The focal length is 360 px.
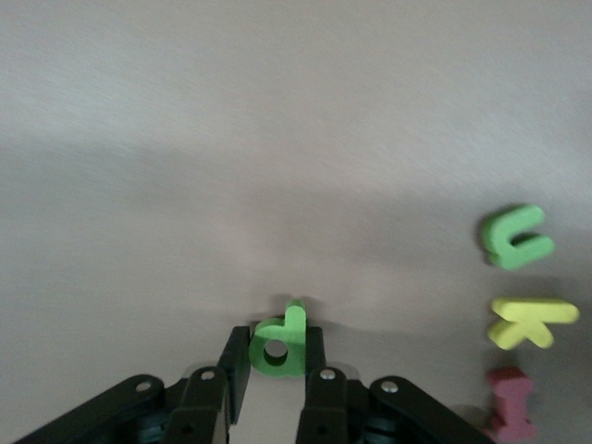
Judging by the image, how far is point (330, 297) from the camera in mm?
163

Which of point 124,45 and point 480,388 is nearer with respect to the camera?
point 124,45

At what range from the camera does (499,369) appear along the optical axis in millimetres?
169

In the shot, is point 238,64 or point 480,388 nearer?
point 238,64

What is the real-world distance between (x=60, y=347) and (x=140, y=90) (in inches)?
4.86

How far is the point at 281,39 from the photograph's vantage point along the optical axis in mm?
145

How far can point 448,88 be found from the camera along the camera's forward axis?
0.149m

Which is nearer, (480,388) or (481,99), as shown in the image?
(481,99)

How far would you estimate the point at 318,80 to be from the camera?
0.148 metres

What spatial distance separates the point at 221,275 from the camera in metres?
0.161

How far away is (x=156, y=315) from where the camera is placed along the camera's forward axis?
16.4cm

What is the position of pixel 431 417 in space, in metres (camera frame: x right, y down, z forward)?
(0.036, 0.052, 0.096)

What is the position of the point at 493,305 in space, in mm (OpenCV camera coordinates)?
(89, 36, 163)

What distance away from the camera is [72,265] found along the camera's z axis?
0.160 meters

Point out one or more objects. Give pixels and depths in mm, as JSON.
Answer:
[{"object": "red letter", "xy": [511, 416], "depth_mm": 164}, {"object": "small green letter", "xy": [289, 326], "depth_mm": 151}]

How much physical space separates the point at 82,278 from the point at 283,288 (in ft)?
0.298

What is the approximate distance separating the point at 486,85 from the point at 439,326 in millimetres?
107

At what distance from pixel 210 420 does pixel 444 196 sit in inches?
4.92
